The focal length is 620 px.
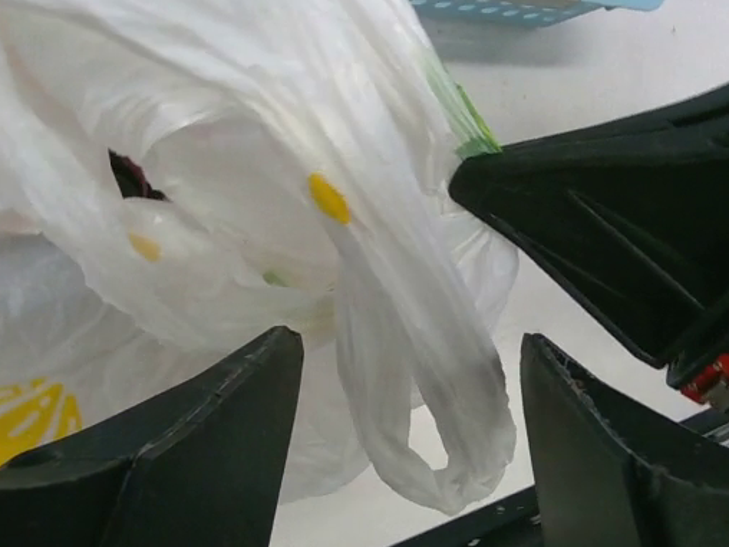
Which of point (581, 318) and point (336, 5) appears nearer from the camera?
point (336, 5)

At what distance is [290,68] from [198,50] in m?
0.018

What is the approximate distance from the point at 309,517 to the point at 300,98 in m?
0.243

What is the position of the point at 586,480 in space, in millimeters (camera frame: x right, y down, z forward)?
(31, 28, 83)

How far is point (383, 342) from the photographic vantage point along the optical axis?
0.496 ft

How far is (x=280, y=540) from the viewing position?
307 millimetres

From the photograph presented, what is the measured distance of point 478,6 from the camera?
311 millimetres

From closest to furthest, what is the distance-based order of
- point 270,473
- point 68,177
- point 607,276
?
point 270,473 → point 68,177 → point 607,276

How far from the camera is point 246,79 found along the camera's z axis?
12.6cm

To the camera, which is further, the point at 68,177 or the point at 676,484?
the point at 68,177

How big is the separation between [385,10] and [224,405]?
0.102 metres

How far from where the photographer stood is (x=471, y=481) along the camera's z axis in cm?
15.8

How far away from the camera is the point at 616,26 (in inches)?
15.61

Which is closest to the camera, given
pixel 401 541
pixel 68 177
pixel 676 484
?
pixel 676 484

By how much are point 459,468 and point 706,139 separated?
3.96 inches

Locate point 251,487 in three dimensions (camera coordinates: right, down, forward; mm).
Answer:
(-20, 38, 112)

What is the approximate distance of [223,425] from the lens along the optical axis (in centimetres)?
9.8

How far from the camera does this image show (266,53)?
128mm

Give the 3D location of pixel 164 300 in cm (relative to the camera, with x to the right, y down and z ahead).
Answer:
(-4.9, 0.7, 16.0)

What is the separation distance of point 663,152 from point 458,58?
220 mm

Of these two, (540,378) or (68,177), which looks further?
(68,177)

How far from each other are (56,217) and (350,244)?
6.6cm

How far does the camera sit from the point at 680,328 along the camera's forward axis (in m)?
0.158
